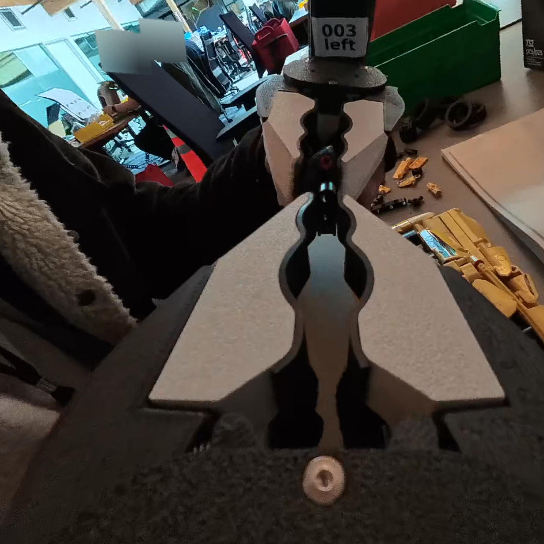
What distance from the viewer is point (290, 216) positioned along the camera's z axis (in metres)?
0.116

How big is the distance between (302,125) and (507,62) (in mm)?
580

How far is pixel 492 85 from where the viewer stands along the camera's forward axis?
0.491 m

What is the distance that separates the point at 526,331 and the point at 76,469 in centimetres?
21.9

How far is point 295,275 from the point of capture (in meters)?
0.103

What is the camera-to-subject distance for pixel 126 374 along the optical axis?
0.076 meters

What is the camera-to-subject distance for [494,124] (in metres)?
0.418

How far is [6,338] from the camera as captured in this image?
336 mm

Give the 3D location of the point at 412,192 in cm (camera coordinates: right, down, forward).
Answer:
(17.6, -10.1, 41.3)

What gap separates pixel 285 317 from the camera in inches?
3.24

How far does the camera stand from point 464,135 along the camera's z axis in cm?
44.0

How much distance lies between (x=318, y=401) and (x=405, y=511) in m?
0.252

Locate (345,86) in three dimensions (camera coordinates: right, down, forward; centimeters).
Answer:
(4.8, -12.0, 21.3)

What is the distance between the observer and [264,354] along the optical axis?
75 millimetres

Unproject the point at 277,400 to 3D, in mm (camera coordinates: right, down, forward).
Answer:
(2, 25, 75)

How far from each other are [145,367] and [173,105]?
4.472 feet

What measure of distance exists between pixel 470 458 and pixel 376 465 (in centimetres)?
1.4
